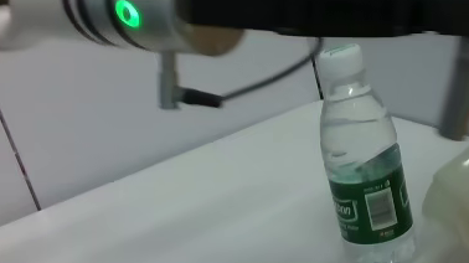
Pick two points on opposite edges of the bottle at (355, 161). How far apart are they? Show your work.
Real size ≈ 5.8 cm
Edges: (326, 167), (400, 152)
Size in pixels = sqrt((400 - 326)^2 + (167 - 152)^2) = 76 px
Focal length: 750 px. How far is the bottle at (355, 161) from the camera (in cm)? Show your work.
Distance from the camera = focal length * real size / size in pixels = 750 * 5.8 / 76 = 57.2 cm
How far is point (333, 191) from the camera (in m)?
0.587
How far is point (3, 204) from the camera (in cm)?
89.0
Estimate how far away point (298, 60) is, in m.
1.038
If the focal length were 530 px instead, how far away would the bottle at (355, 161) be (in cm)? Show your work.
Distance from the camera = focal length * real size / size in pixels = 530 * 5.8 / 76 = 40.4 cm
